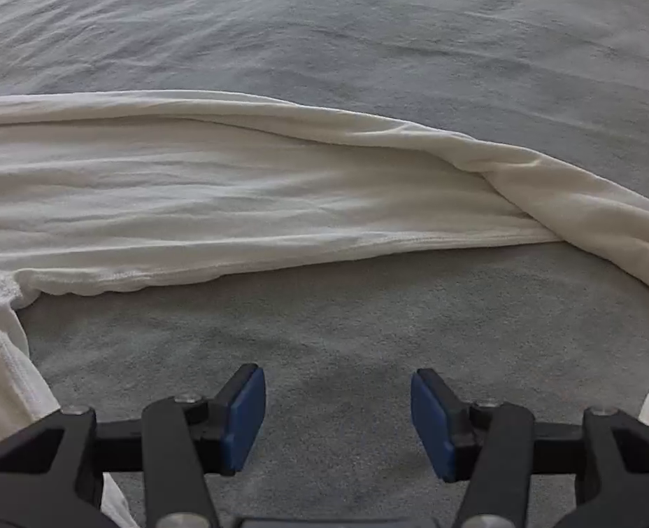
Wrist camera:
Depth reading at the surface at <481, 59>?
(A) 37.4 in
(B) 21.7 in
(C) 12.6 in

(C)

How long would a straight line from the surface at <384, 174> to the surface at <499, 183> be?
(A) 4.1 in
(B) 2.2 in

(B)

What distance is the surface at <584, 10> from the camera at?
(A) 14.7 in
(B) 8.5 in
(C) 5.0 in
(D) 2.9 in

(A)

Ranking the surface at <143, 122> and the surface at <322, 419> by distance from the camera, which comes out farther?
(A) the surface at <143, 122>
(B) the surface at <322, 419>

(A)

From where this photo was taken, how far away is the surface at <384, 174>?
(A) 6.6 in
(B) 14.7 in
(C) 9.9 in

(C)

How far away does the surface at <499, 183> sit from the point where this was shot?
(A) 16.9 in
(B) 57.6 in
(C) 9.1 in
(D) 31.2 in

(C)

